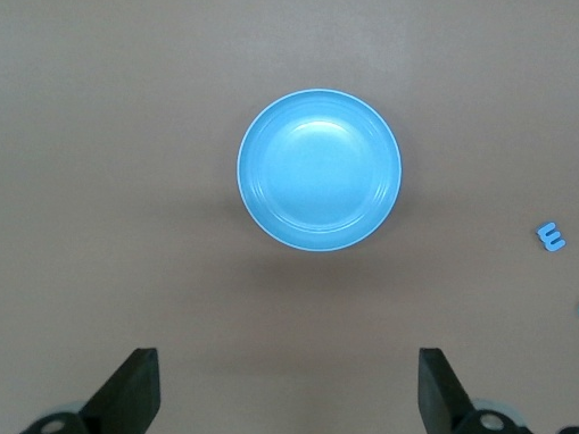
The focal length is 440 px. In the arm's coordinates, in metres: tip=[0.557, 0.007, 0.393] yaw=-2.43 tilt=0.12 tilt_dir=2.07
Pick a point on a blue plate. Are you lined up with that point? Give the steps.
Blue plate: at (319, 170)
Going straight down, the gripper lands at: (317, 176)
Offset right in the picture ≈ 0.002 m
Offset up in the picture ≈ 0.007 m
Picture right, in the arm's axes = (cos(yaw), sin(yaw)) = (cos(-2.43), sin(-2.43)) = (-0.757, -0.653)
Picture up, in the arm's axes = (-sin(yaw), cos(yaw)) = (0.653, -0.757)
Move = offset right × picture right + offset up × picture up = 0.002 × (-0.757, -0.653) + 0.007 × (0.653, -0.757) = (0.003, -0.007) m
New position = tip + move = (0.557, 0.007) + (0.003, -0.007) = (0.560, 0.000) m
Distance to move = √(0.003² + (-0.007)²) = 0.008 m
Lined up (within 0.02 m)? 0.008 < 0.02, so yes
